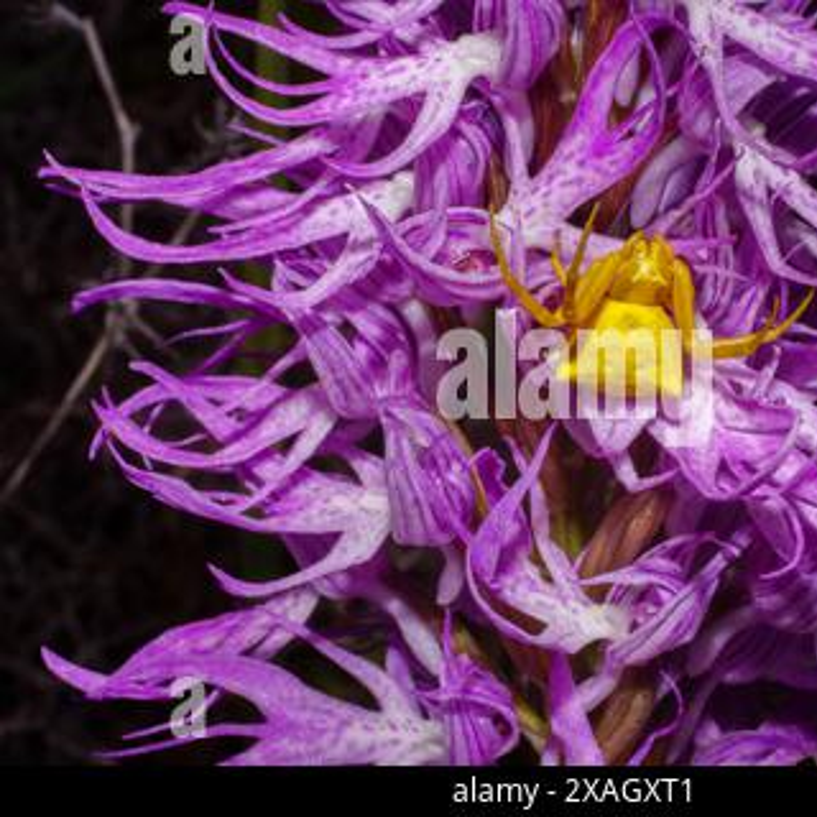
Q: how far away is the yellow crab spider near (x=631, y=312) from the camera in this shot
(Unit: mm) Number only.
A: 129
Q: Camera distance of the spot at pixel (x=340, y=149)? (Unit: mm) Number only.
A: 133
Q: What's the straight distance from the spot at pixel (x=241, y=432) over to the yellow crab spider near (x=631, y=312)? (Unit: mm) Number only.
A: 22
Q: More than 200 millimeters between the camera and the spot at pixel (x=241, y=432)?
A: No.
